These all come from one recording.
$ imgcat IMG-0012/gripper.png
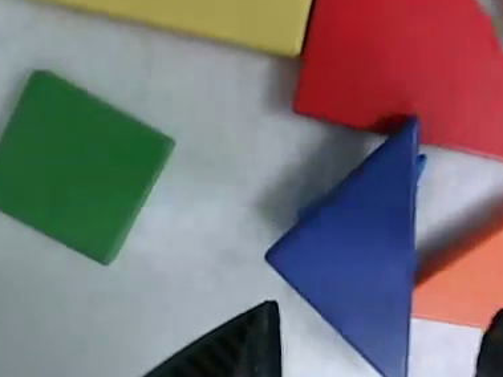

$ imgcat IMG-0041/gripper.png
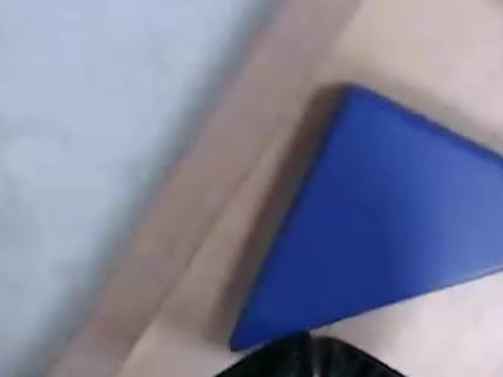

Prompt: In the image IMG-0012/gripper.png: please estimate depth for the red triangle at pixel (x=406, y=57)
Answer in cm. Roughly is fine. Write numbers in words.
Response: fourteen centimetres

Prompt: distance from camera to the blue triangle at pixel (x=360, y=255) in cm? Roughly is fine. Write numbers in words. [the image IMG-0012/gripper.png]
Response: fourteen centimetres

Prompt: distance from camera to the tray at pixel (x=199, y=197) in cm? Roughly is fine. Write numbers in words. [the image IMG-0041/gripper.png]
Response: twelve centimetres

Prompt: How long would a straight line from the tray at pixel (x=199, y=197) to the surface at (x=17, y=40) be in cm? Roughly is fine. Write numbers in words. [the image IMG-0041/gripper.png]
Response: four centimetres

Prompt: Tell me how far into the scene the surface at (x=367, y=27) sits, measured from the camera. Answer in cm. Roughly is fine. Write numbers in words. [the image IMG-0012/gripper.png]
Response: fourteen centimetres

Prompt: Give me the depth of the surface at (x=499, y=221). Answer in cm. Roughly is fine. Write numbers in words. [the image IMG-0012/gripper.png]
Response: fourteen centimetres

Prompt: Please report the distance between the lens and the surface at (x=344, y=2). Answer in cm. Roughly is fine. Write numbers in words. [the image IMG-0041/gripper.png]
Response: ten centimetres

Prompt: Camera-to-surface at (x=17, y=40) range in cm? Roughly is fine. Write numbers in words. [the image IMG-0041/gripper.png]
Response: eleven centimetres

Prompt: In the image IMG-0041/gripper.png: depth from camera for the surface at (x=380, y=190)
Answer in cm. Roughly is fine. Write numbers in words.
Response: eleven centimetres

